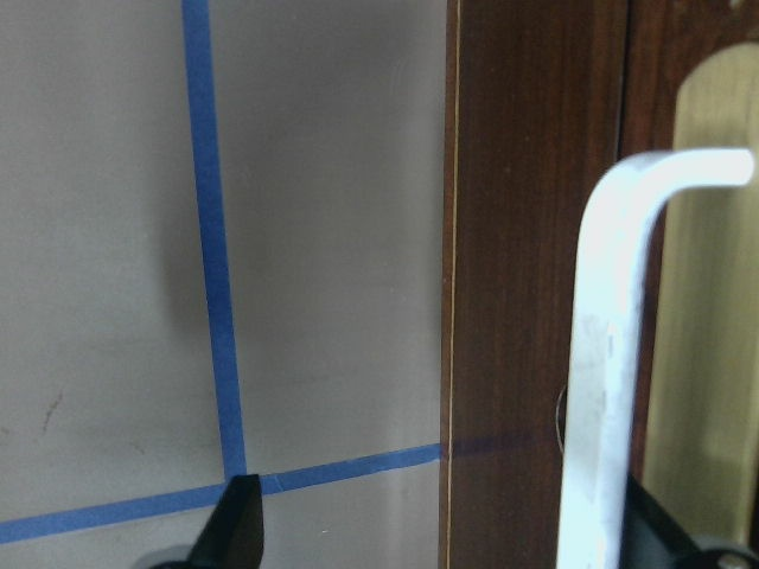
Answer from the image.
- From the jaws, how far left or right is the white U-shaped handle? Measure in inches. Format: JSON Use signs: + is left.
- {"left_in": -1.4}
- tell me up or down in the wrist image to point at the white U-shaped handle
Format: JSON
- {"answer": "up"}
